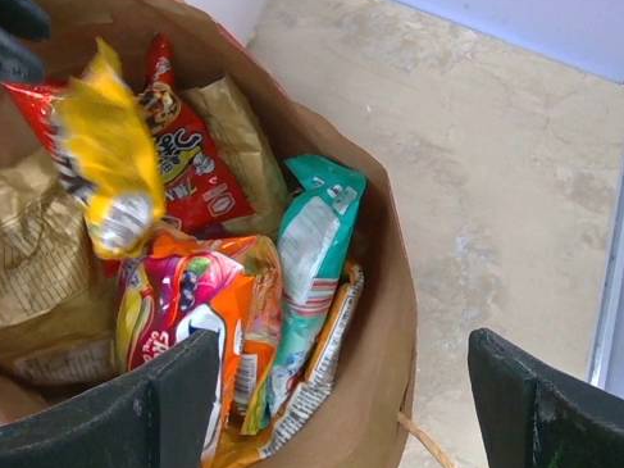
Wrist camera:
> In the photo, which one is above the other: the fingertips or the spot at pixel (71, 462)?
the fingertips
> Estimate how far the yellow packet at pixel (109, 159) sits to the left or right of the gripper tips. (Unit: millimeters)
left: 121 mm
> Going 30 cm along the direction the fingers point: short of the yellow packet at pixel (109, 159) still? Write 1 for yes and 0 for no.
0
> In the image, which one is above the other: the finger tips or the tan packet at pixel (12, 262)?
the tan packet at pixel (12, 262)
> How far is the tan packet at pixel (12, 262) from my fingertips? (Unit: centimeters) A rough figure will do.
approximately 26 cm
